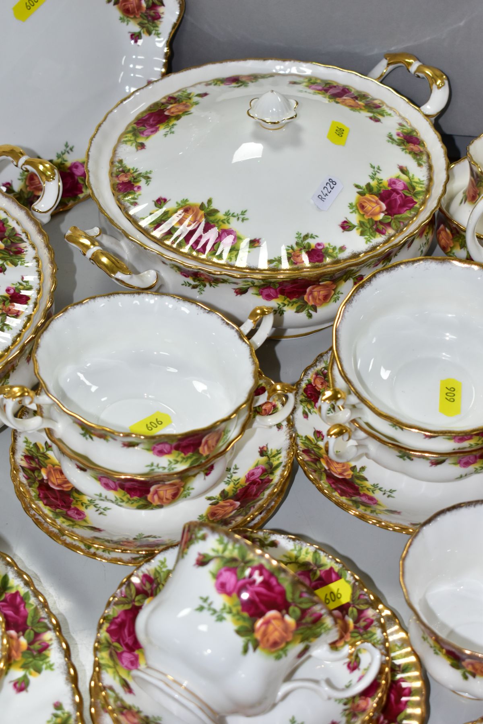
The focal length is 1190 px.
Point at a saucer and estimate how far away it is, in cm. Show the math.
Position in the image: (161, 525)
Endpoints: (26, 510), (287, 484)
Apparent size = sqrt((287 - 26)^2 + (510 - 484)^2) = 262 px
Real size ≈ 14.9 cm
Depth = focal length * real size / apparent size = 1190 * 14.9 / 262 = 67.7 cm
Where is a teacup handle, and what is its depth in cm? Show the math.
Position in the image: (325, 680)
Endpoints: (277, 695), (380, 659)
Apparent size = sqrt((380 - 277)^2 + (695 - 659)^2) = 109 px
Real size ≈ 5.4 cm
Depth = focal length * real size / apparent size = 1190 * 5.4 / 109 = 59.0 cm
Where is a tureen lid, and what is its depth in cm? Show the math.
Position in the image: (273, 169)
Endpoints: (110, 169), (429, 169)
Apparent size = 429 - 110 = 319 px
Real size ≈ 19.3 cm
Depth = focal length * real size / apparent size = 1190 * 19.3 / 319 = 72.0 cm
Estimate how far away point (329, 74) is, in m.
0.81
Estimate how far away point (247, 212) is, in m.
0.70
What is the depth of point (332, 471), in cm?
69.4
